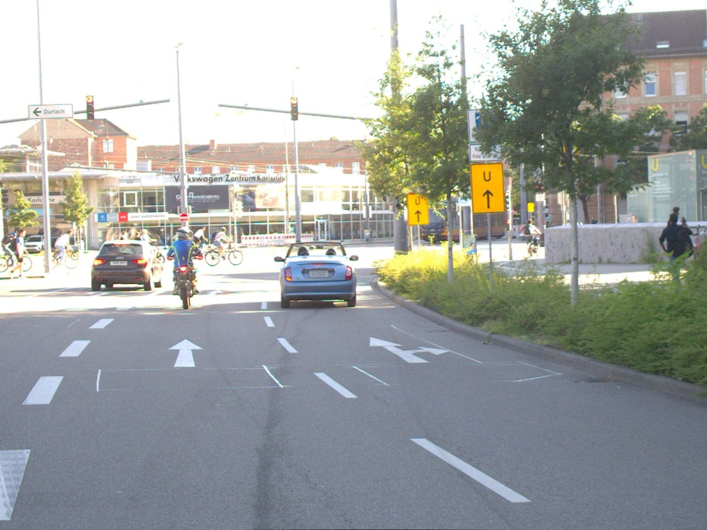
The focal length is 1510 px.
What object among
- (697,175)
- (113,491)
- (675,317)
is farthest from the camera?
(697,175)

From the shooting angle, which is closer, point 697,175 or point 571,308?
point 571,308

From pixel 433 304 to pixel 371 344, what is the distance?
28.8ft

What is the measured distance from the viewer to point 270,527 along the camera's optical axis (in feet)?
26.7

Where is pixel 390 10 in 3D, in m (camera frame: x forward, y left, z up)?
(43.72, -1.08, 7.31)

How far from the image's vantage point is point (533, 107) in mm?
19840

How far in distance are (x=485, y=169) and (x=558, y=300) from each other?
5.48m

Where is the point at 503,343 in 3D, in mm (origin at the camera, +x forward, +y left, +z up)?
(22029, -2188, -1136)

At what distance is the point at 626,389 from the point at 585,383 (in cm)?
79

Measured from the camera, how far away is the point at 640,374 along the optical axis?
15.8m

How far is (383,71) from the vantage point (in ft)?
143

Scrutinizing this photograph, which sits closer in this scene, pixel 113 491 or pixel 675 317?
pixel 113 491

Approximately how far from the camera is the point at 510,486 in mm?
9570

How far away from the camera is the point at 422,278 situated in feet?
114

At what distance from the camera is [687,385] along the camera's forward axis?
1454 centimetres

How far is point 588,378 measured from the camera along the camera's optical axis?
16.6 m

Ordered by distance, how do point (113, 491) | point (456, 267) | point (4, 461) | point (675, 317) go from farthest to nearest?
point (456, 267) → point (675, 317) → point (4, 461) → point (113, 491)

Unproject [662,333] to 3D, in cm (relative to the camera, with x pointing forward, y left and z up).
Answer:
(1560, -318, -71)

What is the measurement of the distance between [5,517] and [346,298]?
2391 centimetres

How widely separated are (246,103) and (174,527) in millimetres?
44047

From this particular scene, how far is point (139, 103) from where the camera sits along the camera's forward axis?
166 ft

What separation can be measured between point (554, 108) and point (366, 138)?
2453cm

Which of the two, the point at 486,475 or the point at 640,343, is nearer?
the point at 486,475
